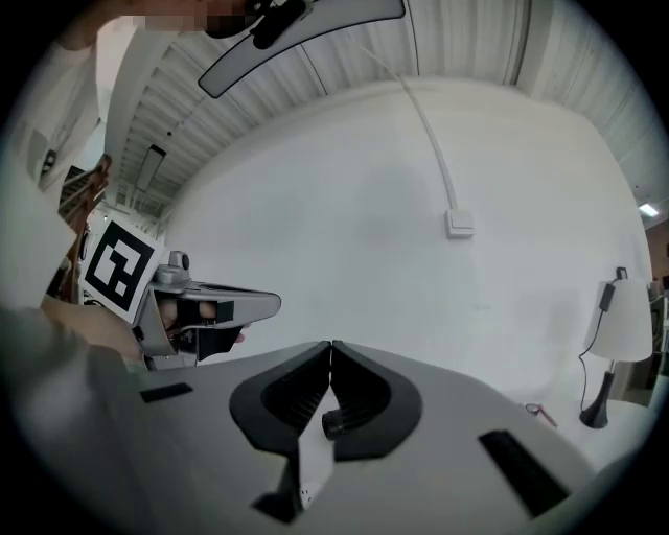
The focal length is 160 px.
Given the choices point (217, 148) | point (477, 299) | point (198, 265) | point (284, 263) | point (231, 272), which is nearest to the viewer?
point (477, 299)

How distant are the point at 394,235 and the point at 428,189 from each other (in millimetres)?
224

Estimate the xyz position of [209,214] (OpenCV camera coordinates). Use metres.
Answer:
(-1.027, -0.418, 1.066)

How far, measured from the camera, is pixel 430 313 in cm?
43.3

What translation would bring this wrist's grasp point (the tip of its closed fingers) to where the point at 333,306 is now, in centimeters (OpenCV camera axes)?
(0.4, 9.4, 44.5)

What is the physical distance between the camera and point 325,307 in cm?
56.2

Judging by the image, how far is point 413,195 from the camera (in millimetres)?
514

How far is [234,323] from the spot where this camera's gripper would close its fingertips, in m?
0.095

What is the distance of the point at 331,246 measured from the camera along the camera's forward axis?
23.53 inches

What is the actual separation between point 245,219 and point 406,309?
0.936 meters

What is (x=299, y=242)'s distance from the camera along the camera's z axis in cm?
65.7

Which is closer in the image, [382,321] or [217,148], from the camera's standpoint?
[382,321]

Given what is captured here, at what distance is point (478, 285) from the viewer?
0.390 m

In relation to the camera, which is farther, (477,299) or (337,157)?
(337,157)

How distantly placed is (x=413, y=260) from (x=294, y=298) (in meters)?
0.464

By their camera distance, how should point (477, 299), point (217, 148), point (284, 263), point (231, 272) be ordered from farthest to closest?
1. point (217, 148)
2. point (231, 272)
3. point (284, 263)
4. point (477, 299)

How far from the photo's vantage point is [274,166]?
2.767 ft

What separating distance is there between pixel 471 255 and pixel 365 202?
16.53 inches

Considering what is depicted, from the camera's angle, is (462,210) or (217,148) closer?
(462,210)

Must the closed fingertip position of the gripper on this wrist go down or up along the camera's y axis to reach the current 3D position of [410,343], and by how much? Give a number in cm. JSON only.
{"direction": "down", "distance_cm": 19.0}

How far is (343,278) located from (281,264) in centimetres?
29.1

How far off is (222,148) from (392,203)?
6.474ft

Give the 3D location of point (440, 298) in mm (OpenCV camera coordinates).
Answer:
(327, 101, 430)

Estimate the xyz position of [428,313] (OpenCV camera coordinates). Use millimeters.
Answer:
(288, 150, 436)

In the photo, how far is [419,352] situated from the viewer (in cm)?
42.1

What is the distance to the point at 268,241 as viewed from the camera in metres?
0.731

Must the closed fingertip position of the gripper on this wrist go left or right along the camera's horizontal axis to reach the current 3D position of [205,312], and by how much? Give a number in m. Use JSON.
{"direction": "left", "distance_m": 0.113}
